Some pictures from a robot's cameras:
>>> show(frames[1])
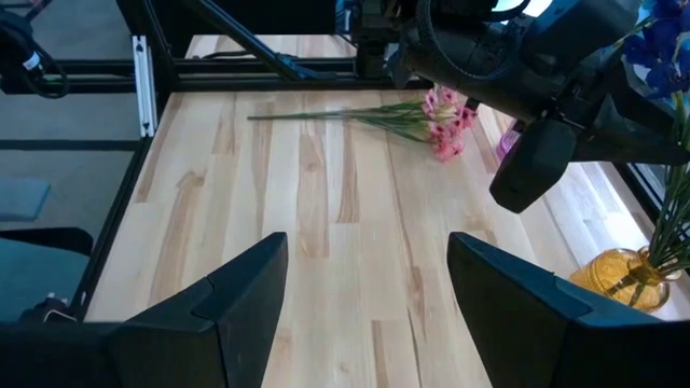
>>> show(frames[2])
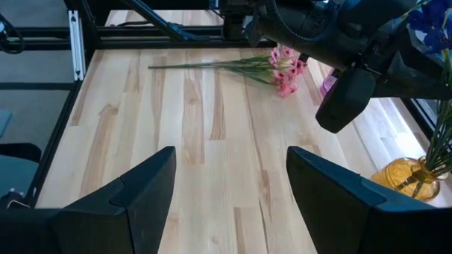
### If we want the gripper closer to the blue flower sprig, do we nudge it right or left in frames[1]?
Right.

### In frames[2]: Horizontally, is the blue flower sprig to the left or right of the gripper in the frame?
Right.

